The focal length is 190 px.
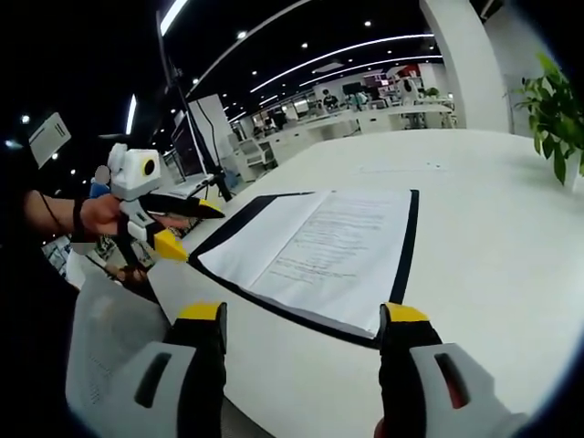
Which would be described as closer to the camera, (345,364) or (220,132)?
(345,364)

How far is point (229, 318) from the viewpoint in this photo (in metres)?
0.24

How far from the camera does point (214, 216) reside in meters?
0.29

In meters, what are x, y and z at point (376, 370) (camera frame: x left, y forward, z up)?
(-0.070, 0.128, -0.134)

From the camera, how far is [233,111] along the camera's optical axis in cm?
471.3

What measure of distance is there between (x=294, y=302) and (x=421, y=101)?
16.323ft

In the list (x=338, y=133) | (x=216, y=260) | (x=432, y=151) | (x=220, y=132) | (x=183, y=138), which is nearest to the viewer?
(x=216, y=260)

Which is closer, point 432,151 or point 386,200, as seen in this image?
point 386,200

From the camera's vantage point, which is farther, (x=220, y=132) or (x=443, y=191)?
(x=220, y=132)

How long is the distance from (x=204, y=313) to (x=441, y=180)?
1.549 feet

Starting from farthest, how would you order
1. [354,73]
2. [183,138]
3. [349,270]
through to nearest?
[354,73] > [183,138] > [349,270]

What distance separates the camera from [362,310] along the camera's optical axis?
0.577 ft

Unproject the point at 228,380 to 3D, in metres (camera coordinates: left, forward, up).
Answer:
(0.081, 0.154, -0.180)

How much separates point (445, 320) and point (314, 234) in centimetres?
24.2

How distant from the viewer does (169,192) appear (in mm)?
258

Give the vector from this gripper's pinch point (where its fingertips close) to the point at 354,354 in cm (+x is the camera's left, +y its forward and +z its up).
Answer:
(-4.9, 2.5, -6.6)

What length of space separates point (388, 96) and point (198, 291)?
5096 millimetres

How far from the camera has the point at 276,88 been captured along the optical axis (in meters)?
4.77

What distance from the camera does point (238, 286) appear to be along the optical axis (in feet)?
0.93

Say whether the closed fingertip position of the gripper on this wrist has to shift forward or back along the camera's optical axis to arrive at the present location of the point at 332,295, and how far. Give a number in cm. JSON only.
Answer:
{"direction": "forward", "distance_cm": 8.2}

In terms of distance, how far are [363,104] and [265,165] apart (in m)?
3.63

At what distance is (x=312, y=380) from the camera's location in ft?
0.46

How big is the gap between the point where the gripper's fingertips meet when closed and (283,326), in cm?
10.4

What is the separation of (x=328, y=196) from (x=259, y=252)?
19.8 centimetres

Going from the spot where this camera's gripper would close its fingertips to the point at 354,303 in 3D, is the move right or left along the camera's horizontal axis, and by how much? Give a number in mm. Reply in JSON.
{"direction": "right", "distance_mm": 54}

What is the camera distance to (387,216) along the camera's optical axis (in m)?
0.30

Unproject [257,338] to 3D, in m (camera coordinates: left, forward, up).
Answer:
(0.050, 0.200, -0.140)
